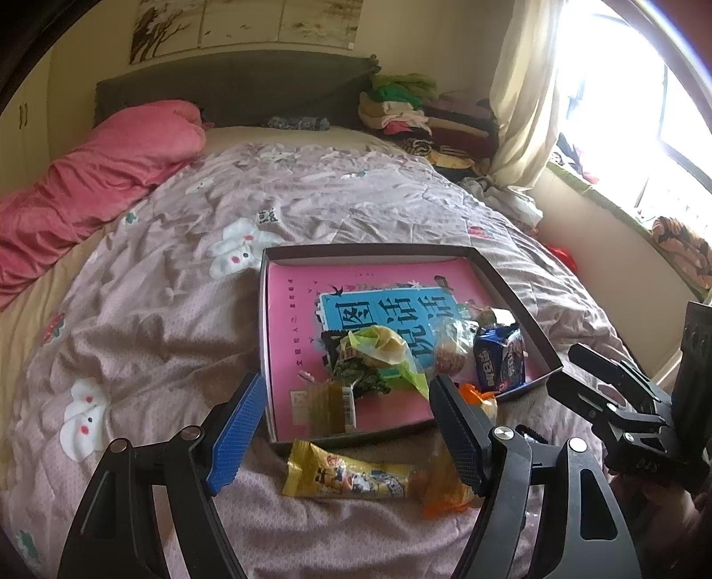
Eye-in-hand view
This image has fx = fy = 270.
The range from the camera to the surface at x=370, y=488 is 149 millimetres.
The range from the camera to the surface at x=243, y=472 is 141 millimetres.
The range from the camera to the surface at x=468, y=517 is 151 millimetres.
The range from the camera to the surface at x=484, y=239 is 485 millimetres.
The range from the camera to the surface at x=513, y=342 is 226 millimetres.
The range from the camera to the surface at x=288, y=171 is 634 millimetres.
